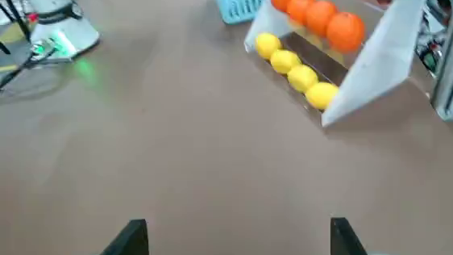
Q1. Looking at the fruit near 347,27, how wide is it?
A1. 7.2 centimetres.

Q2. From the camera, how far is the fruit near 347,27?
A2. 59.6 centimetres.

